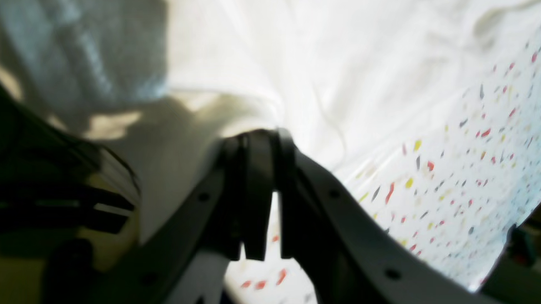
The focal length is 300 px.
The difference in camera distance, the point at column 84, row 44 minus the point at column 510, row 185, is -14.7 inches.
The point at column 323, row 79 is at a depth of 6.7 inches.
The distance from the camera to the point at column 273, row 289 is 8.8 inches.
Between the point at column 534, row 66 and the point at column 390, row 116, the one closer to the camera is the point at column 390, row 116.
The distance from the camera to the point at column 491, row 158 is 15.4 inches.
